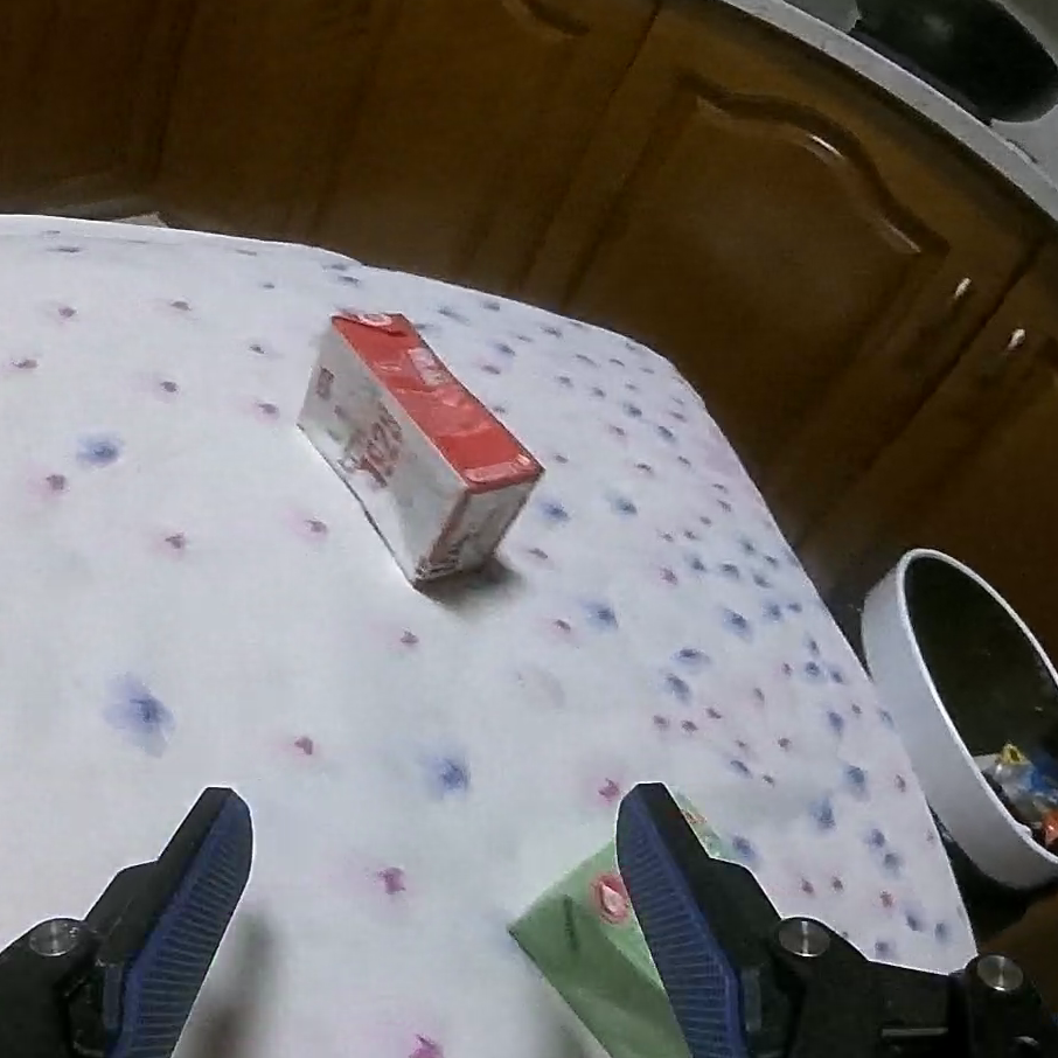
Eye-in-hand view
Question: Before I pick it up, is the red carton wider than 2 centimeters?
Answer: Yes

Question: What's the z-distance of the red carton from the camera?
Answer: 20.3 centimeters

